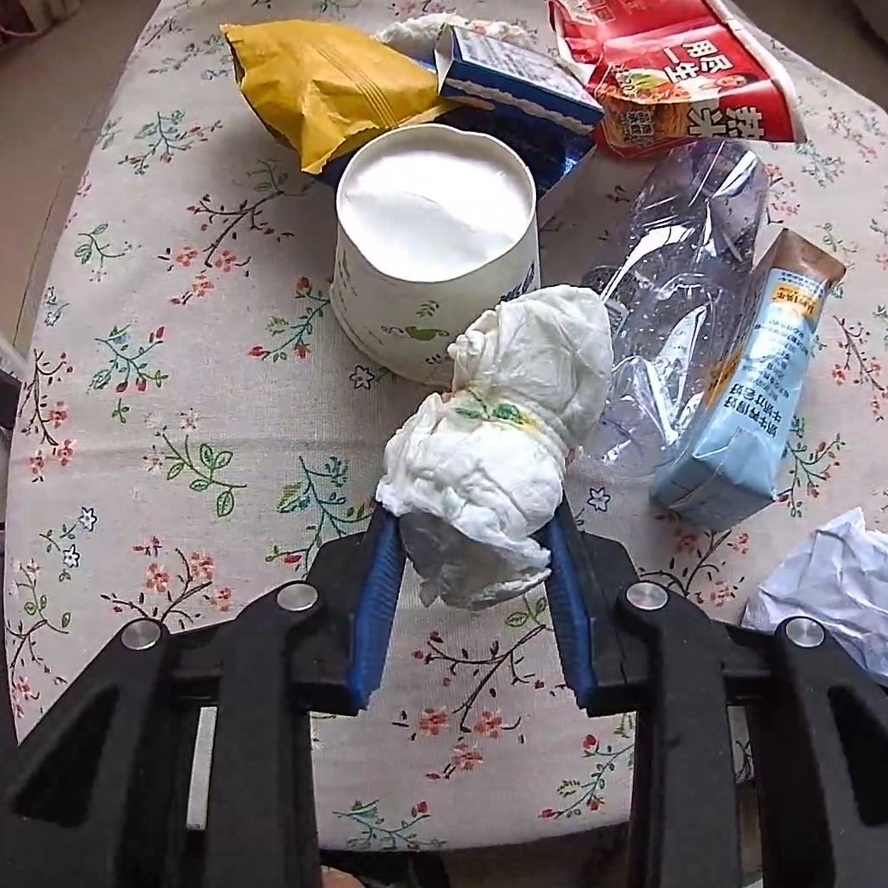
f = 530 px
Considering only the white paper cup near 404,321 and the white tissue wad near 471,483, is the white paper cup near 404,321 in the background or the foreground?
1. the background
2. the foreground
1
Which of the white paper cup near 404,321 or the white tissue wad near 471,483 could the wrist camera touch with a shorter straight move?
1. the white paper cup
2. the white tissue wad
2
Which side should I shove the floral cloth near 205,429 from, right or left, so it slides out of the frame across the more distant side edge?
1. right
2. left
2
If the floral cloth near 205,429 swapped spots with whatever lies at the centre of the frame, would the centre item head left or right?
1. right
2. left
2
